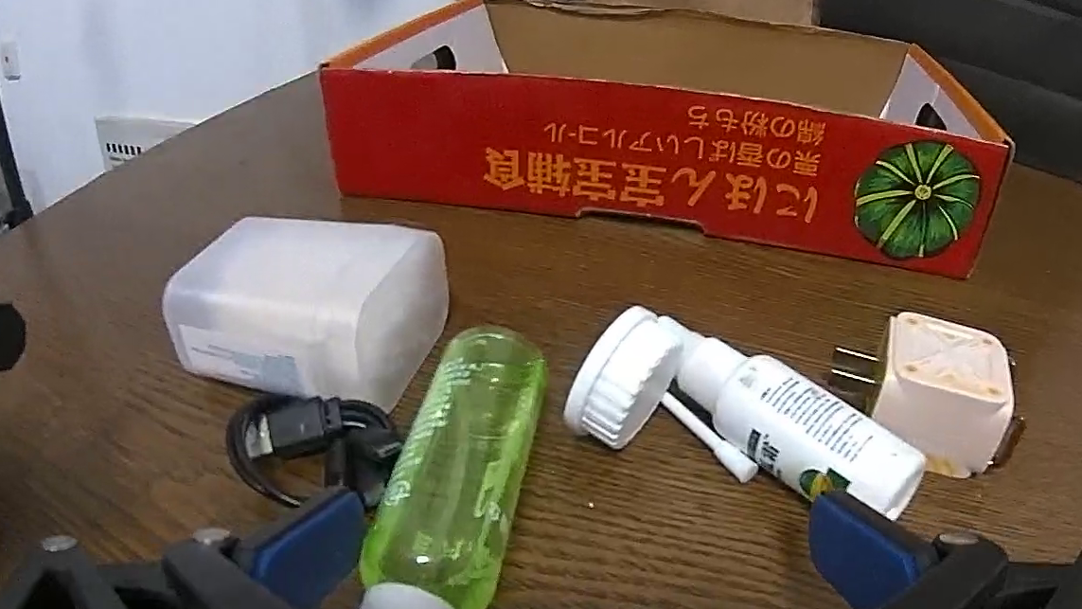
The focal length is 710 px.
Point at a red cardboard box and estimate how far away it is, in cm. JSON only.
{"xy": [665, 175], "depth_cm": 31.0}
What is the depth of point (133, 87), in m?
0.953
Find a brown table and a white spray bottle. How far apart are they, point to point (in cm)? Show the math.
Brown table: pixel (778, 554), depth ~ 18.0 cm
White spray bottle: pixel (816, 421), depth ~ 18.5 cm
Offset in the image plane ~ 3.7 cm
Depth offset = 18.5 - 18.0 = 0.5 cm
Straight-line distance = sqrt(offset in the image plane**2 + depth offset**2) = sqrt(3.7**2 + 0.5**2) = 3.7 cm
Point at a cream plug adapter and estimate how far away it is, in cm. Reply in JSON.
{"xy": [948, 393], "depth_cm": 18.8}
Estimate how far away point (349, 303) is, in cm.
19.5
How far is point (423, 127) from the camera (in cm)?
32.0
